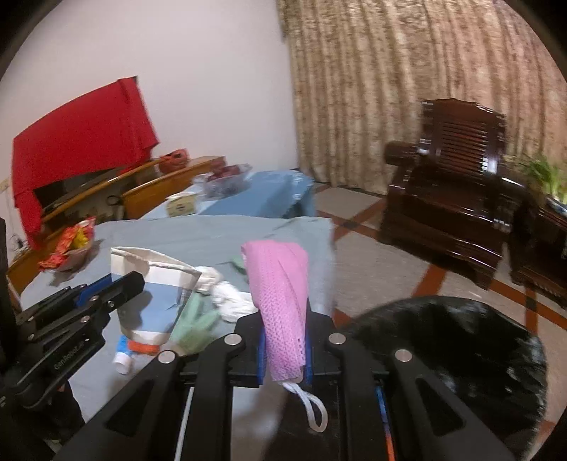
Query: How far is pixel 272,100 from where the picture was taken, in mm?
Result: 2066 mm
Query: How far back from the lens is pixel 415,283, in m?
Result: 0.950 m
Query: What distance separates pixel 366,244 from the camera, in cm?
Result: 131.3 cm
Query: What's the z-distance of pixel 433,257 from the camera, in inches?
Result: 42.8 in
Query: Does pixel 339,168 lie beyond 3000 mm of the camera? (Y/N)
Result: N
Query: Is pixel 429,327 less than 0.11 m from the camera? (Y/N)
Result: N
